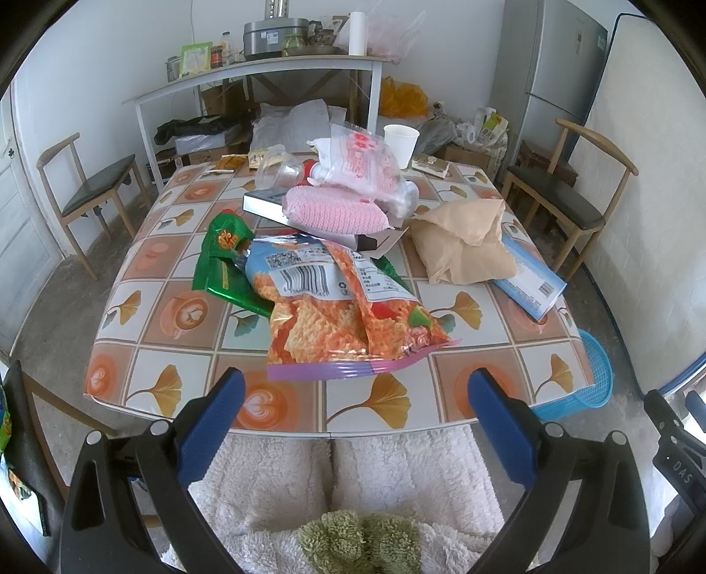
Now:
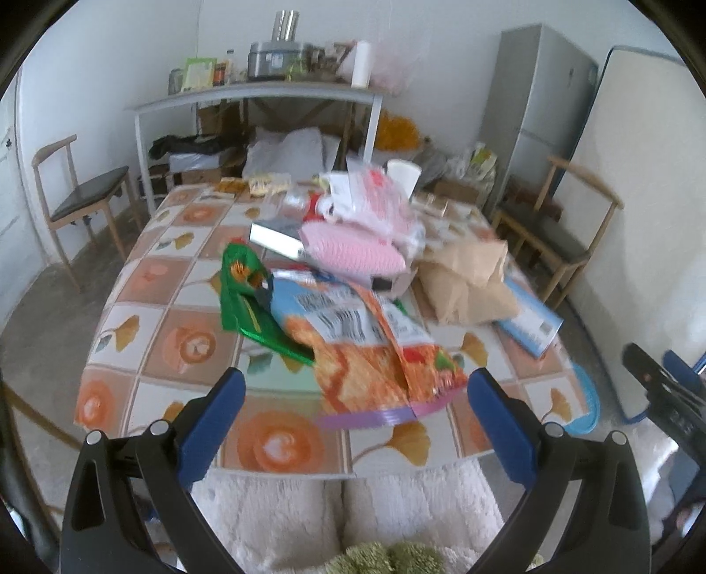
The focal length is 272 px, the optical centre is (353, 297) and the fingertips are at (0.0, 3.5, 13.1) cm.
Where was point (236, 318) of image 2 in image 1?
[207, 278]
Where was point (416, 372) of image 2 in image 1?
[384, 328]
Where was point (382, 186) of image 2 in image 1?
[366, 147]
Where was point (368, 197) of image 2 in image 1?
[349, 158]
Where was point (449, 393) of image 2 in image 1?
[423, 351]
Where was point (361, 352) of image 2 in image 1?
[319, 305]
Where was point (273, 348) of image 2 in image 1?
[243, 305]
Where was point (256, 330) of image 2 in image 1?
[224, 289]
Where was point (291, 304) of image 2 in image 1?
[260, 263]
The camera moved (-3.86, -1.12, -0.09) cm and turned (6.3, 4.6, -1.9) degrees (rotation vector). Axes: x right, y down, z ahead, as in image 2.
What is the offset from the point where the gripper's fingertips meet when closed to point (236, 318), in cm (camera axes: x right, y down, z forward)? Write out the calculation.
Match in image 1: (207, 278)
Lens distortion: too large to triangulate
Depth by eye: about 15.8 cm
Right of the camera: about -7.3 cm
Down from the camera: about 1.3 cm
From the fingertips = (right, down, depth) - fingertips = (-7.3, 1.3, 15.8) - (0.0, 3.5, 13.1) = (-7.3, -2.2, 2.7) cm
Would closing now pinch that exact spot? no
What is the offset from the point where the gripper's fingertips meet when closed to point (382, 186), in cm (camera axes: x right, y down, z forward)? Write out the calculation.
Match in image 1: (366, 147)
Lens distortion: noticeable, but triangulation still works here
Corrected for the turn = (366, 147) rotated by (-6.3, -4.6, 1.9) degrees = (348, 184)
Shift in x = 348 - 382 = -34 px
Pixels from centre = 348 - 353 = -5 px
Depth = (focal length * move right - pixels from centre * move ahead) / shift = (272 * (-3.86) - (-5) * (-0.09)) / (-34) = (-1049.92 - 0.45) / (-34) = -1050.37 / (-34) = 30.9 cm
Right of the camera: about 3.5 cm
Down from the camera: about -13.4 cm
From the fingertips = (right, down, depth) - fingertips = (3.5, -13.4, 30.9) - (0.0, 3.5, 13.1) = (3.5, -16.9, 17.8) cm
Would closing now pinch that exact spot? no
